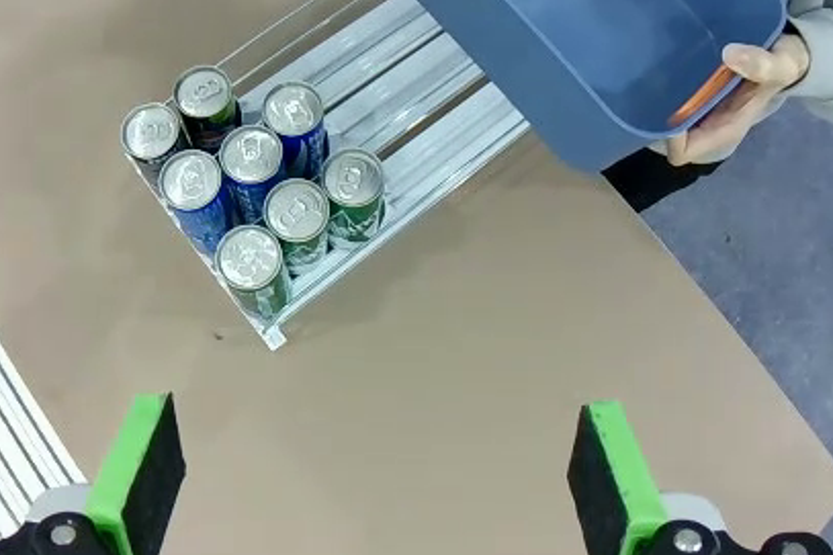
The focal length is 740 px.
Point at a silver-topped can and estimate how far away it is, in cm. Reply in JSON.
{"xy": [297, 203], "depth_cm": 57.8}
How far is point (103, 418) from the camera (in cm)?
65.5
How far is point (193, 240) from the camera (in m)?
0.656
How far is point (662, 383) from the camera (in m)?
0.681
